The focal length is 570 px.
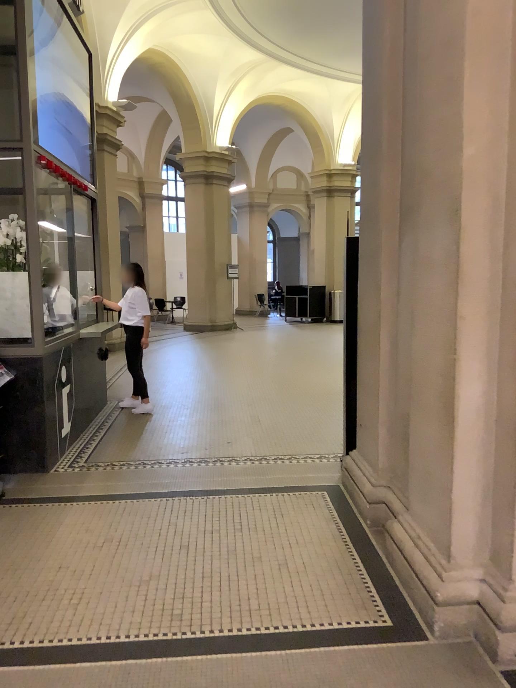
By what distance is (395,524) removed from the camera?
2939 mm

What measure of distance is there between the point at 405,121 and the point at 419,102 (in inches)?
8.6

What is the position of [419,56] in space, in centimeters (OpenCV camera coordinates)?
(83, -148, 296)

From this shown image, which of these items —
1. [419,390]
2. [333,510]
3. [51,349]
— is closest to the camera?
[419,390]

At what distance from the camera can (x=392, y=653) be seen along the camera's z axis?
231 cm

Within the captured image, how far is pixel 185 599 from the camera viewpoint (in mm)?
2686

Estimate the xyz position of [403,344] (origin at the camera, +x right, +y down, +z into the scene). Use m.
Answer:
(0.83, 0.01, 3.29)

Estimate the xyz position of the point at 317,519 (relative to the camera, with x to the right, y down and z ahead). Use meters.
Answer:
(0.36, 1.11, 3.58)

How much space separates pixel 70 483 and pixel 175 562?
1.45 metres

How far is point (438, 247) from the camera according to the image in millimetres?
2469

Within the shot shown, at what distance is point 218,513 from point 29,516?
119 cm

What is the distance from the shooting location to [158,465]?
4562 millimetres

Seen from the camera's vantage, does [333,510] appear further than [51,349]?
No

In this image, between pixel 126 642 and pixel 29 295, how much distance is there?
2856 mm

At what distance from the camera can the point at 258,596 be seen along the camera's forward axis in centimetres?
270

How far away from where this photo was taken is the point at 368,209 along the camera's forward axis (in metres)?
3.64

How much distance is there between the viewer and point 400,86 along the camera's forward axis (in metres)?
3.20

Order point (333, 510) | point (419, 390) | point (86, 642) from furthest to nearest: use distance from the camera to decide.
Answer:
point (333, 510)
point (419, 390)
point (86, 642)

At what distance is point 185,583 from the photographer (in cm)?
283

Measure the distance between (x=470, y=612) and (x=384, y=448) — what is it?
1297 millimetres

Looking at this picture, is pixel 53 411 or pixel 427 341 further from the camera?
pixel 53 411

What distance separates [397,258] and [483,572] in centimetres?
174
